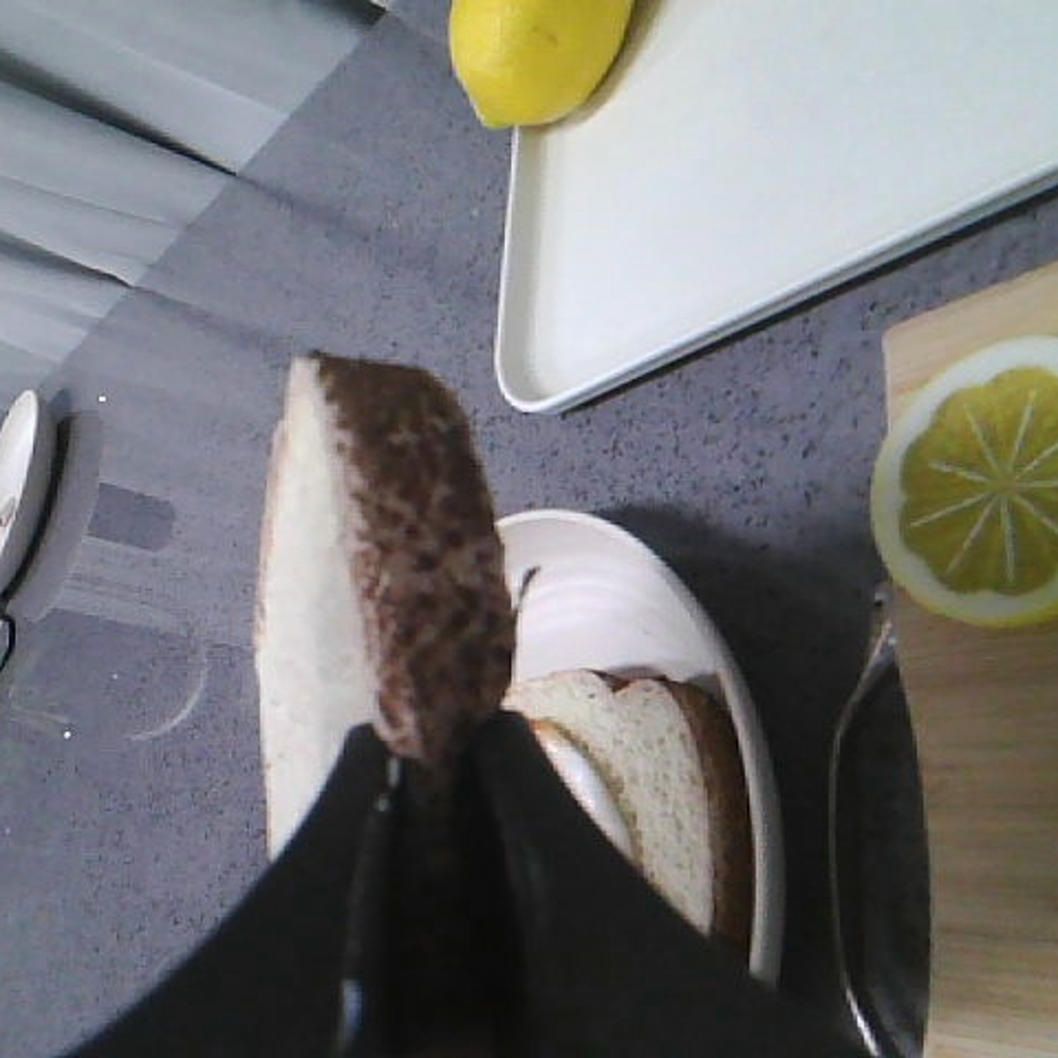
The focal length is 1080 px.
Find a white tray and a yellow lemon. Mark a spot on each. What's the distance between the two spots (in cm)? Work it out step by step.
White tray: pixel (765, 148), depth ≈ 32.5 cm
Yellow lemon: pixel (530, 56), depth ≈ 38.3 cm
Gap across the image ≈ 8.3 cm
Depth gap = 38.3 - 32.5 = 5.8 cm
Straight-line distance = √(gap across the image² + depth gap²) = √(8.3² + 5.8²) = 10.1 cm
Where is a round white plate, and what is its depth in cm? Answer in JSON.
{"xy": [5, 512], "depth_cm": 104.5}
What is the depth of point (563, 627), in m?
0.332
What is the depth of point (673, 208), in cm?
35.3
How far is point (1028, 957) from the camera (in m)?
0.190
